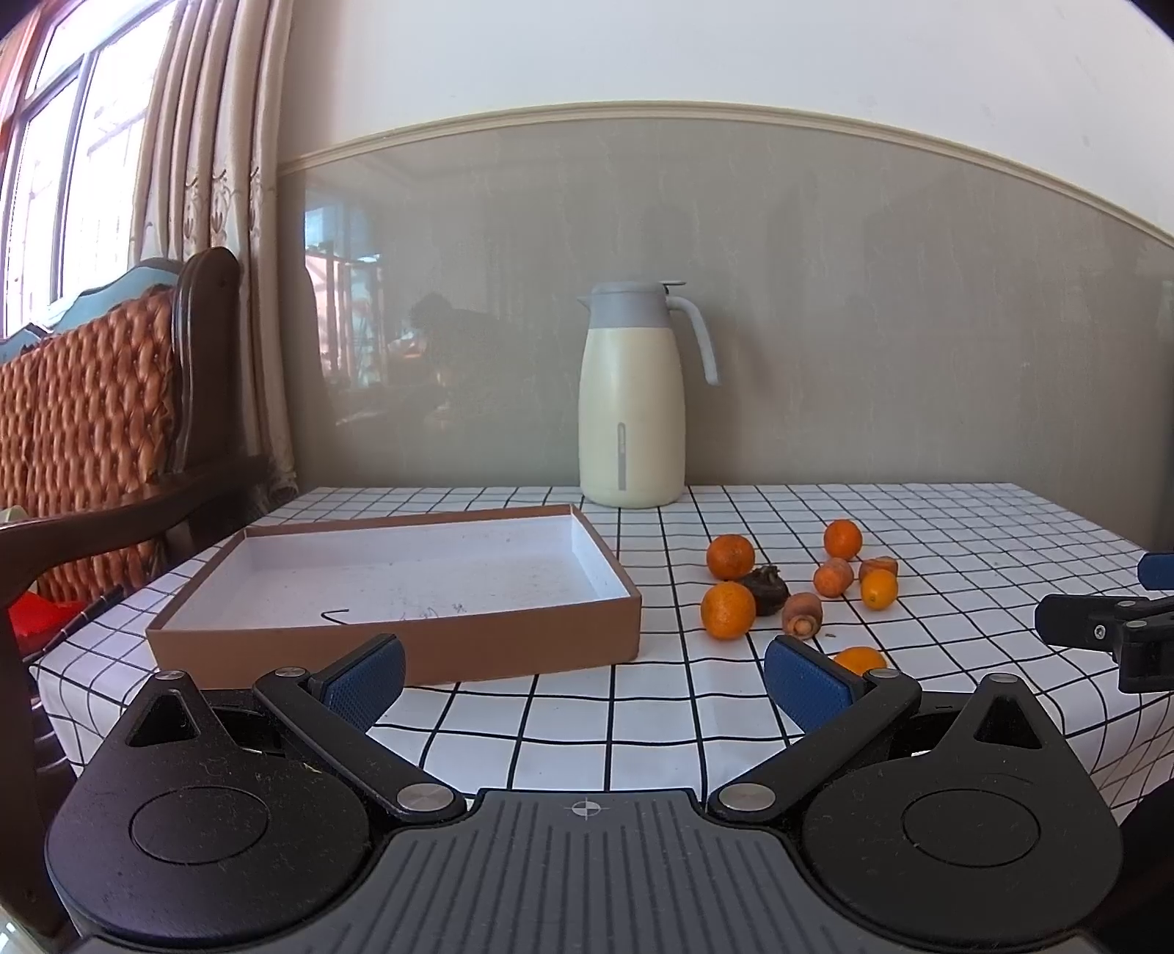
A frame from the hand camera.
Operator: I'm curious how wide the small orange fruit at (727,607) is. Give it in cm.
Robot: 3.8
Operator: So which is further, the small orange fruit at (727,607) or the cream thermos jug?
Robot: cream thermos jug
